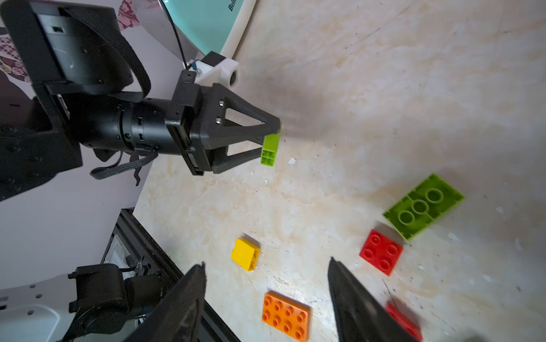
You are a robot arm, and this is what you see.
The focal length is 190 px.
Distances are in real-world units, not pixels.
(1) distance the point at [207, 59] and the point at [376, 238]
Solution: ~28.1 cm.
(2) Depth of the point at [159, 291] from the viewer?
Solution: ~37.2 cm.
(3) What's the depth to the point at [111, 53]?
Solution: ~16.5 cm.
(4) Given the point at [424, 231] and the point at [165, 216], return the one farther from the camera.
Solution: The point at [165, 216].
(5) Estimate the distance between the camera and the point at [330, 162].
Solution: ~27.6 cm.
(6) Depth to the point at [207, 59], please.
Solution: ~24.5 cm.
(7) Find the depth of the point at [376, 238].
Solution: ~20.8 cm.
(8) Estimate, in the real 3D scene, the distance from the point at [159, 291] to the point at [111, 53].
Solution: ~38.8 cm.
